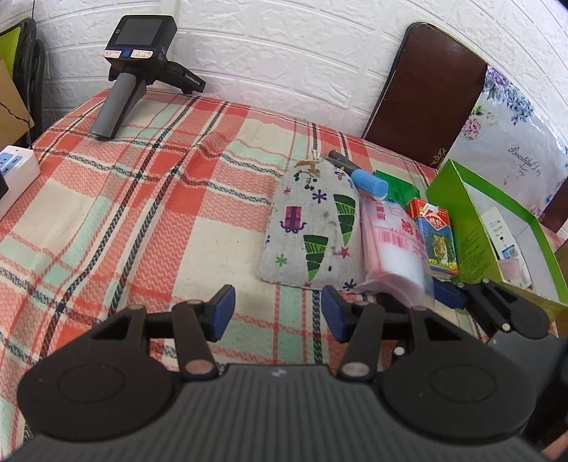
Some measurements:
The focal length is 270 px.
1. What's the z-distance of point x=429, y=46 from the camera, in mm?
294 millimeters
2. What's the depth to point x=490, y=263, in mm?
197 millimeters
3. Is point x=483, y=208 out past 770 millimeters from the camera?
no
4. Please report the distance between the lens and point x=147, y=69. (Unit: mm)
266 millimeters
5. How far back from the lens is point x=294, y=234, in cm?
20.3 centimeters
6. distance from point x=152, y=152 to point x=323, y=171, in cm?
18.5 centimeters
